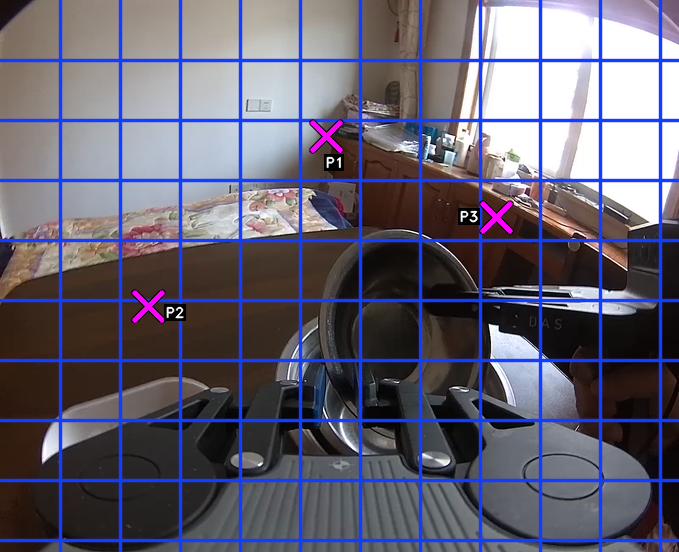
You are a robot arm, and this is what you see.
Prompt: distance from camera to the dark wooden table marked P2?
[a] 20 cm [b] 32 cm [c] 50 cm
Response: [b] 32 cm

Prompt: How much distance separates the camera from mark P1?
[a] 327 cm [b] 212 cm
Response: [b] 212 cm

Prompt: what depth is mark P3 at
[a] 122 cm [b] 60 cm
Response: [a] 122 cm

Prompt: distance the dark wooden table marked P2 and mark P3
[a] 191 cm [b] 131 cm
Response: [b] 131 cm

